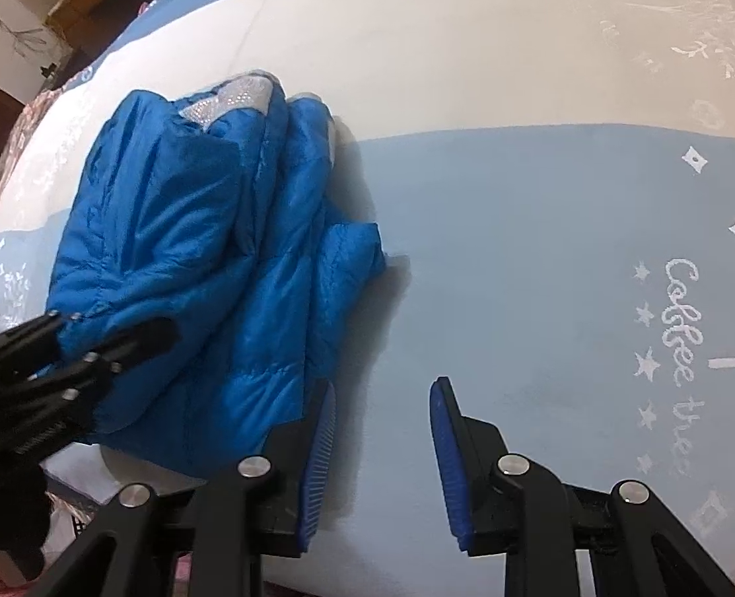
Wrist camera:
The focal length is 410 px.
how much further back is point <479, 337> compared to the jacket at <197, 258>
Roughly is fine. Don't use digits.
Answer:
Three centimetres
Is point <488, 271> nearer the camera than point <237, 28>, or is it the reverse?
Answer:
Point <488, 271>
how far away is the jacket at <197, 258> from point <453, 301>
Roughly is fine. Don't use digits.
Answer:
Fifteen centimetres
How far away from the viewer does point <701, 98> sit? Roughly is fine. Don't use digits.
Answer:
Twenty-one centimetres
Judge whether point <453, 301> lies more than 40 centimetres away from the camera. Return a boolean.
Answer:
False
